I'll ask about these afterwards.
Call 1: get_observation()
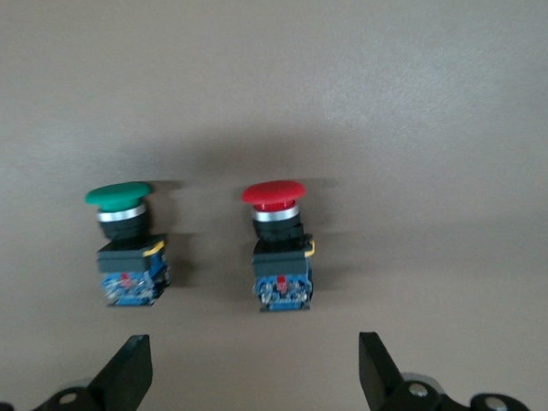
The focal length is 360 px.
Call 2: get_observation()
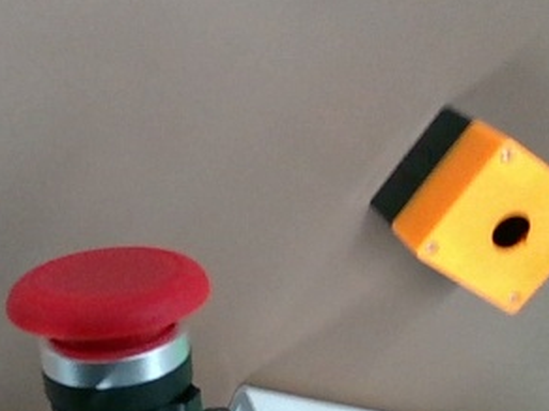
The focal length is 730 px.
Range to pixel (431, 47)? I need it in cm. 40.7 cm
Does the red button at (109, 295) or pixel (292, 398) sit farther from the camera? pixel (292, 398)
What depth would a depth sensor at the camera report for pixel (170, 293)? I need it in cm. 14.2 cm
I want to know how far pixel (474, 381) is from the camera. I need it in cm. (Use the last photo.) 52.2 cm
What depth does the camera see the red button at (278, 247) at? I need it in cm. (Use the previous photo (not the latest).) 22.1 cm
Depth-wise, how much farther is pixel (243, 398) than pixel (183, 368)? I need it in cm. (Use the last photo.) 31.3 cm
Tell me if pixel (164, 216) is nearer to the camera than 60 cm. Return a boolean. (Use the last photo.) true
